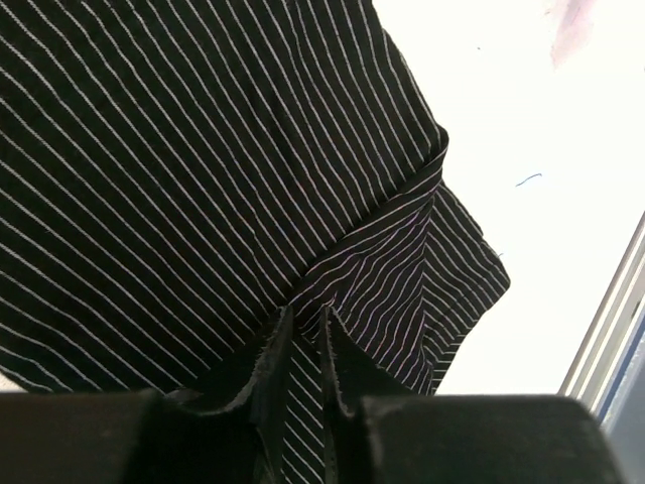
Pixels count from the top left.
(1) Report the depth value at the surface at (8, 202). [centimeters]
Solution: 10.6cm
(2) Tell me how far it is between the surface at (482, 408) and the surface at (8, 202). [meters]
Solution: 0.127m
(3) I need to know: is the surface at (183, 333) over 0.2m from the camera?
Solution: no
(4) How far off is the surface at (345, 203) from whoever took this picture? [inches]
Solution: 6.2in
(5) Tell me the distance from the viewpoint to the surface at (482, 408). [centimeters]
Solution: 3.3cm
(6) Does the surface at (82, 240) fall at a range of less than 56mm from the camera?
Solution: no
